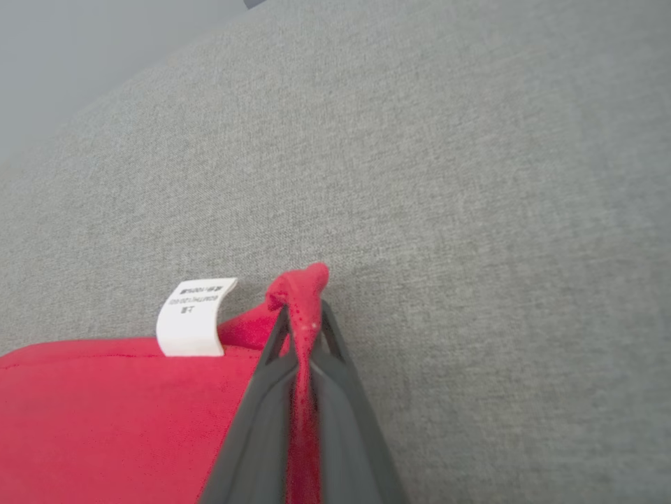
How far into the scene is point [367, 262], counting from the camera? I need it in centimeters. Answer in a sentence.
The distance from the camera to point [367, 262] is 12.6 centimeters.
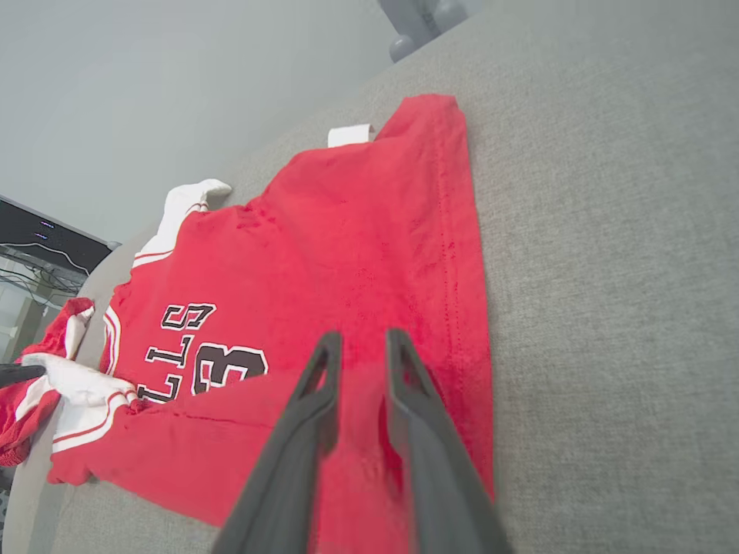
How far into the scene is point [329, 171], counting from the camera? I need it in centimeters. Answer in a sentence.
The distance from the camera to point [329, 171] is 23.4 centimeters.
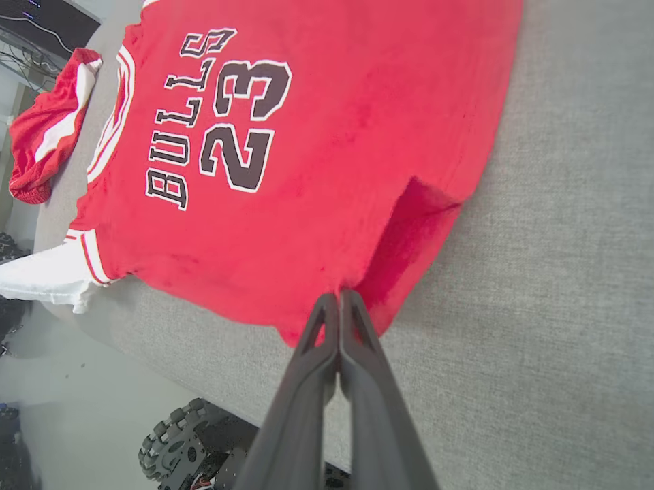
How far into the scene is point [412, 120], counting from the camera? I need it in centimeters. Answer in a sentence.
The distance from the camera to point [412, 120] is 16.8 centimeters.
